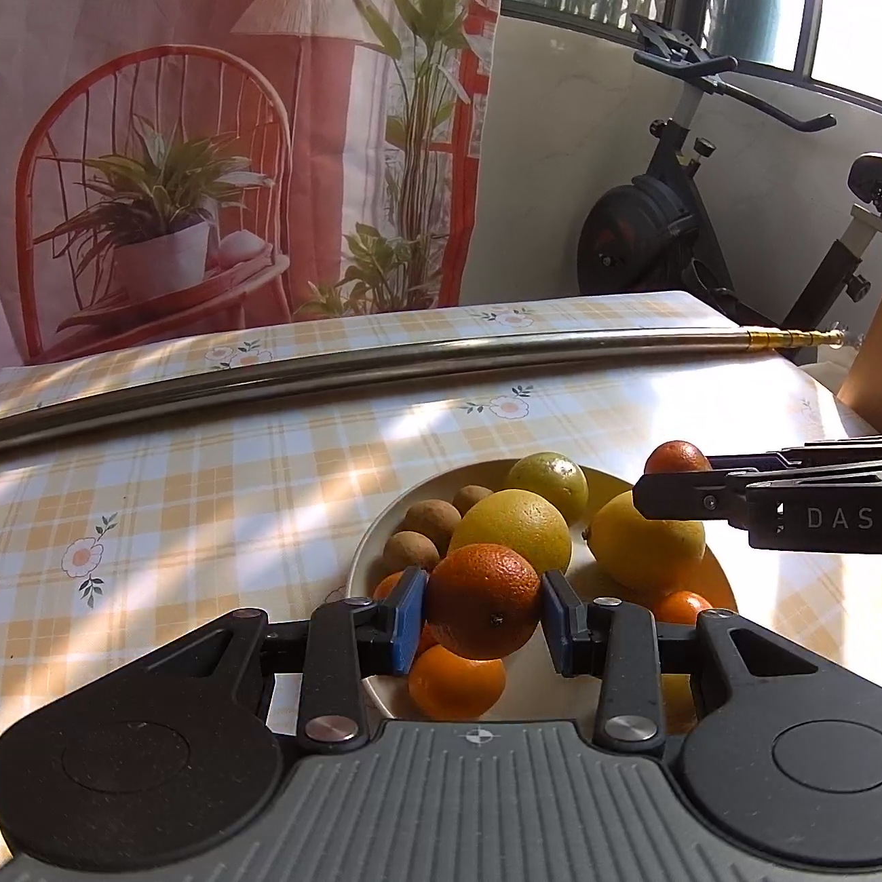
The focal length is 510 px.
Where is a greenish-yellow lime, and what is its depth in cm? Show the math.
Position in the image: (548, 478)
Endpoints: (516, 462), (587, 501)
Size in the image = √((587 - 516)² + (501 - 462)²) = 81 px
Physical size ≈ 4.5 cm
Depth = focal length · physical size / size in the image = 510 · 4.5 / 81 = 28.3 cm
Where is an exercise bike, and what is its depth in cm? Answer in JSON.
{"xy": [680, 224], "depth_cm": 107.9}
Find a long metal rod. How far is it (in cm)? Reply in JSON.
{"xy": [353, 362], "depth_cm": 37.4}
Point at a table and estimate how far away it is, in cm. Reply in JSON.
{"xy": [184, 502], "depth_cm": 28.0}
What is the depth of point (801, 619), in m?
0.259
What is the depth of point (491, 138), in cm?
125.0
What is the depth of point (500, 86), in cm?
115.6
